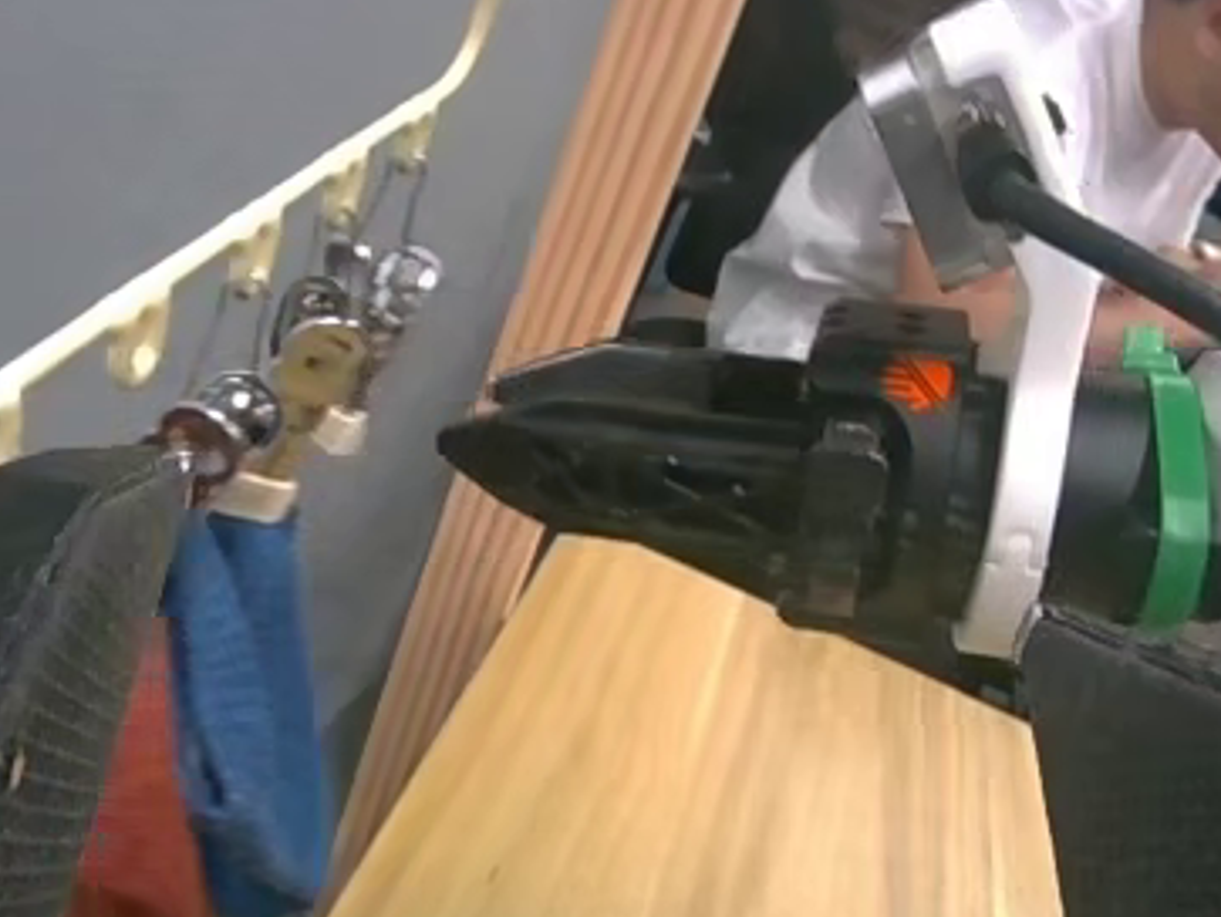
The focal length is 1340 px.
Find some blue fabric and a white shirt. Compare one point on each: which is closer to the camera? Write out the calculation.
Blue fabric: at (254, 787), depth ≈ 24.4 cm
White shirt: at (1161, 180), depth ≈ 114.2 cm
Compare the depths: 24.4 < 114.2
Closer to the camera: blue fabric
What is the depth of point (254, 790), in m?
0.244
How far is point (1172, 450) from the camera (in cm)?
22.9
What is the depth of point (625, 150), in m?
0.516
